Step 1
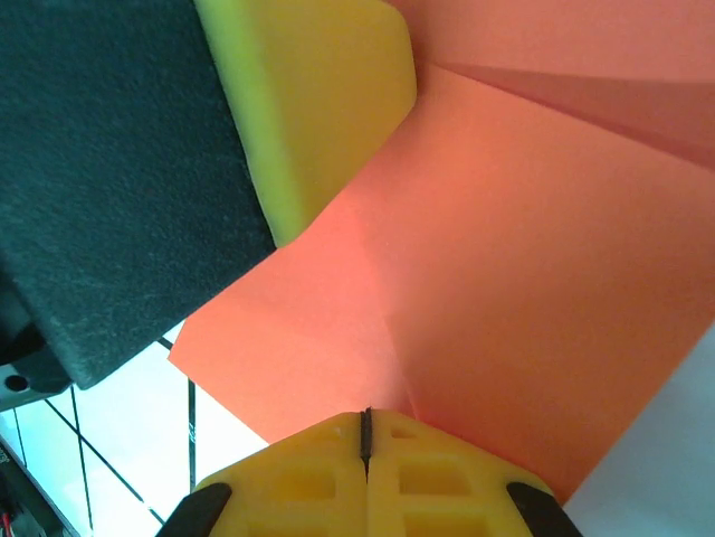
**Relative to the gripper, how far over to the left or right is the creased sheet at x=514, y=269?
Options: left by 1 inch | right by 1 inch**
right by 1 inch

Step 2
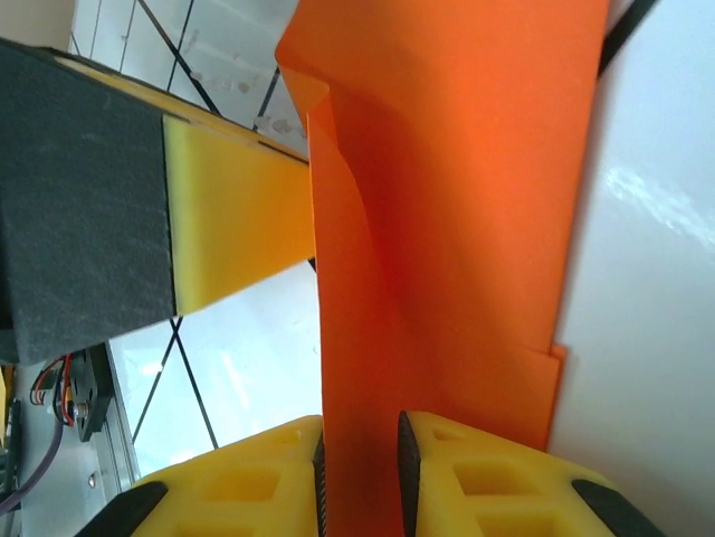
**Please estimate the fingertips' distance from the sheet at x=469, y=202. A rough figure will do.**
2 inches

